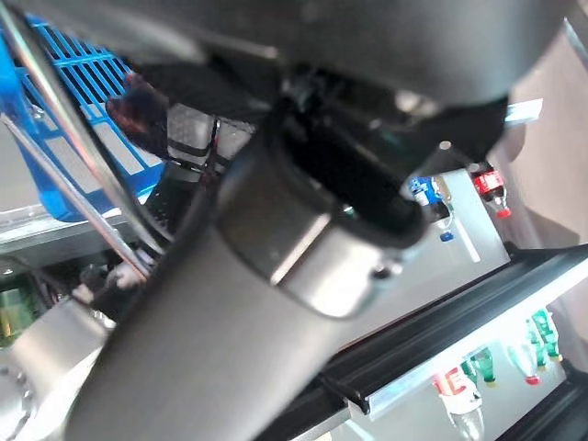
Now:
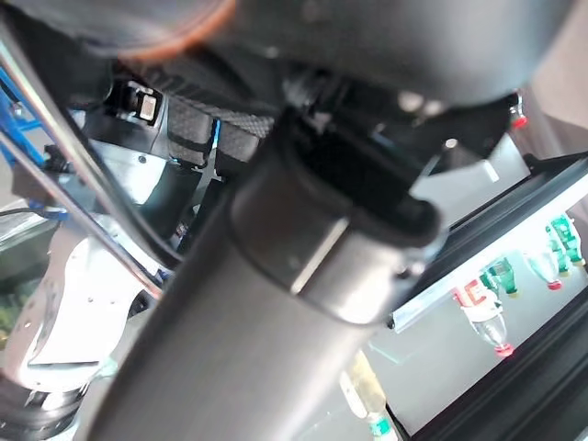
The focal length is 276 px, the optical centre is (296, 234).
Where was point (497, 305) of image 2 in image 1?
[476, 397]
